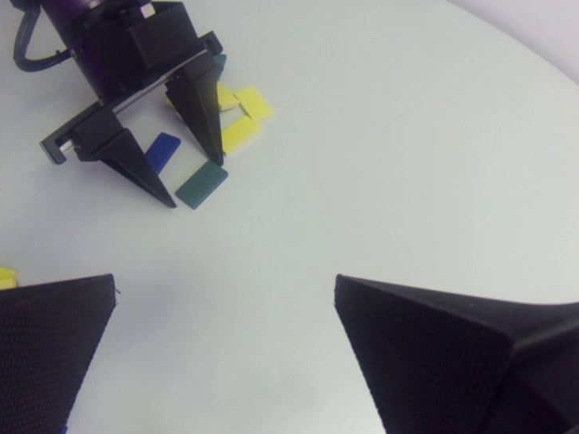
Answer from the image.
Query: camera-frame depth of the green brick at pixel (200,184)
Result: ~28.8 cm
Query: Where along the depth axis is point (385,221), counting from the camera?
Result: ~29.2 cm
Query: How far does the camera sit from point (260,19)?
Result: ~40.7 cm
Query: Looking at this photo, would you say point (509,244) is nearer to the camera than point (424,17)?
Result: yes
